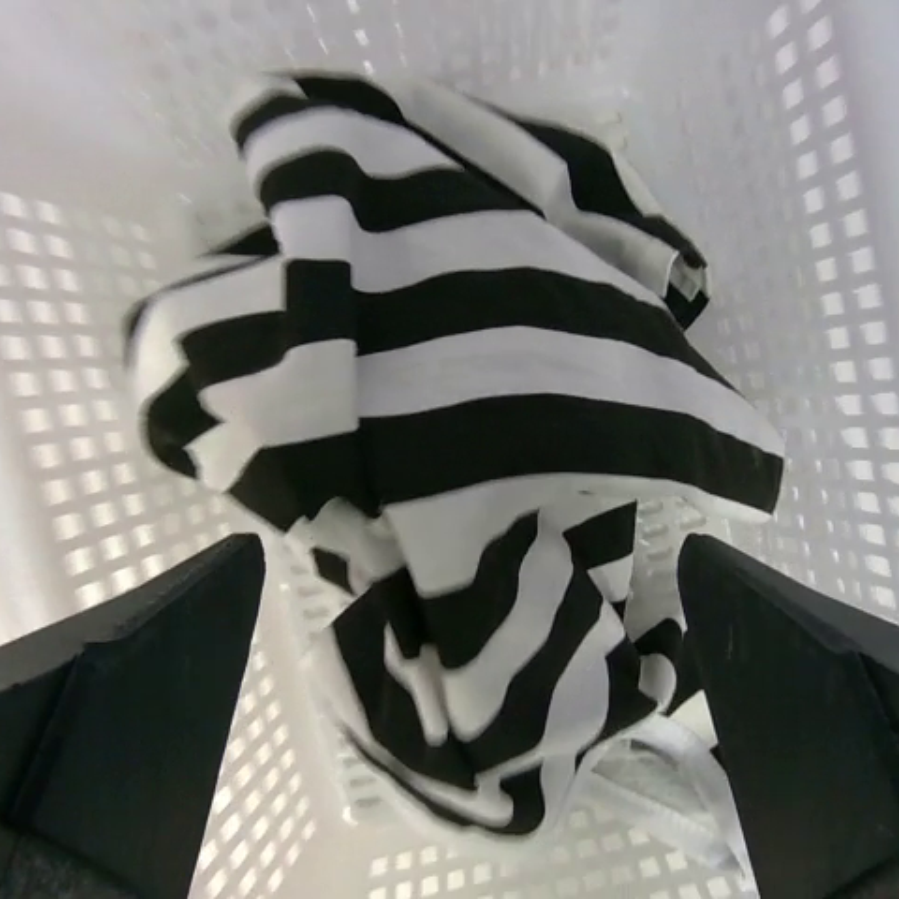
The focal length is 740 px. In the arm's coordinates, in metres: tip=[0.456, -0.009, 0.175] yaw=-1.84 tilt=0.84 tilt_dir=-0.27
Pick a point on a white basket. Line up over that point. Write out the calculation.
White basket: pixel (51, 158)
Where the gripper would land: (469, 543)
Error right in the picture ≈ -0.127 m
Error up in the picture ≈ 0.109 m
Picture right, in the arm's axes = (cos(yaw), sin(yaw)) = (cos(-1.84), sin(-1.84)) = (-0.266, -0.964)
Picture up, in the arm's axes = (-sin(yaw), cos(yaw)) = (0.964, -0.266)
Move = error right × picture right + error up × picture up = -0.127 × (-0.266, -0.964) + 0.109 × (0.964, -0.266) = (0.139, 0.093) m
New position = tip + move = (0.456, -0.009) + (0.139, 0.093) = (0.595, 0.084) m
Length of the move = √(0.139² + 0.093²) = 0.167 m
Lined up to begin with (within 0.02 m)? 0.167 ≥ 0.02, so no
